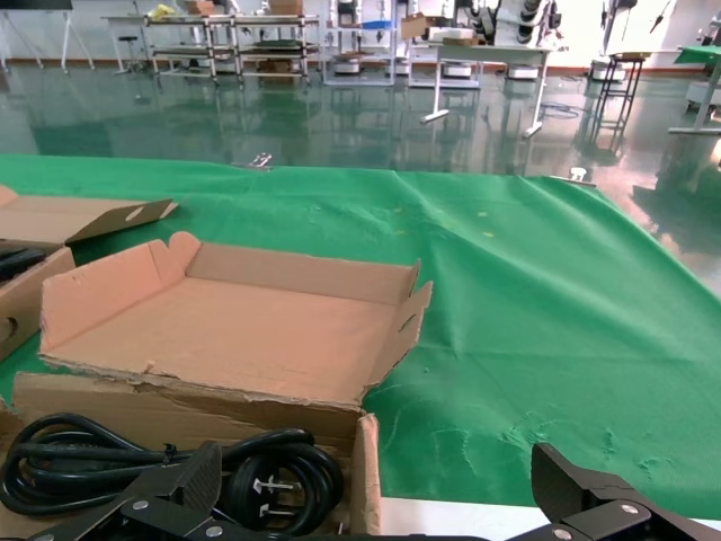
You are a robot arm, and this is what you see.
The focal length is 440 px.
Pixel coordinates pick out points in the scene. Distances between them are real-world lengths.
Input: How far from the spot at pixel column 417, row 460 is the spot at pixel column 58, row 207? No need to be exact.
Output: The actual distance between the spot at pixel column 58, row 207 and the spot at pixel column 417, row 460 is close to 58 centimeters.
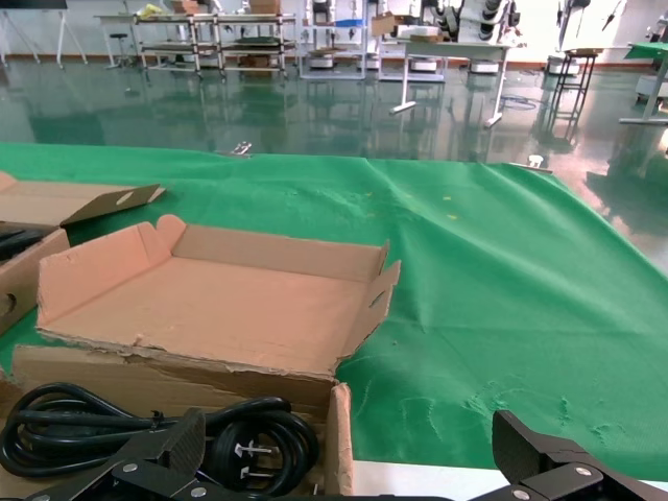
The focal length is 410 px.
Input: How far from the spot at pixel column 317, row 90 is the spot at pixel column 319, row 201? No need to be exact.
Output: The actual distance between the spot at pixel column 319, row 201 and the spot at pixel column 317, row 90 is close to 366 centimeters.
